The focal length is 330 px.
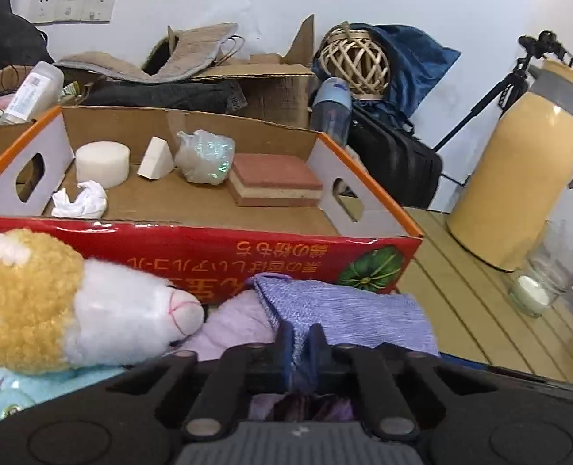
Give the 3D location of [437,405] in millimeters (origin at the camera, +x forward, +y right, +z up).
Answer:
(63, 35, -40)

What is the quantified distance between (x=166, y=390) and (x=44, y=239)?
0.290 feet

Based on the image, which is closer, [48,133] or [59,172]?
[48,133]

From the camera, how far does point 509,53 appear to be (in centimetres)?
96.1

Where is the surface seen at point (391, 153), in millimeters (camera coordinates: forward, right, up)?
(454, 151, 116)

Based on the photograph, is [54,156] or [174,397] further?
[54,156]

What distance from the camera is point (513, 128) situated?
1.145ft

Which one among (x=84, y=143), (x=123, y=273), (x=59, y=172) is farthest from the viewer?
(x=84, y=143)

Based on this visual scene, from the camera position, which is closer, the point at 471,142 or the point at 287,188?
the point at 287,188

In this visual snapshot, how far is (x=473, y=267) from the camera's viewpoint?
1.259 ft

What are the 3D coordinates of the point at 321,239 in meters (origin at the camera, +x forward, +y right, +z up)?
(0.207, 0.022, -0.005)

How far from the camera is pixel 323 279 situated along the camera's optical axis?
8.93 inches

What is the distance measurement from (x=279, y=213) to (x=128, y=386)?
0.28 metres

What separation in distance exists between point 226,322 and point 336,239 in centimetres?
8.9

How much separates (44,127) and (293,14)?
0.75 metres

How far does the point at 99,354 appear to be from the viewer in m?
0.12

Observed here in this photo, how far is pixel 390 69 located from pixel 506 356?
2.392ft

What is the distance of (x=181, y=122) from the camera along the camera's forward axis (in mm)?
349

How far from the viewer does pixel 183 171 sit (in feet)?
1.11

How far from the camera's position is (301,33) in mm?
572

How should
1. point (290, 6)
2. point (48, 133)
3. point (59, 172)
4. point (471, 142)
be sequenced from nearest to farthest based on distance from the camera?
point (48, 133)
point (59, 172)
point (290, 6)
point (471, 142)

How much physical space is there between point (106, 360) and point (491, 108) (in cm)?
140.8

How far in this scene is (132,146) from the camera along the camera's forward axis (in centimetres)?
34.3
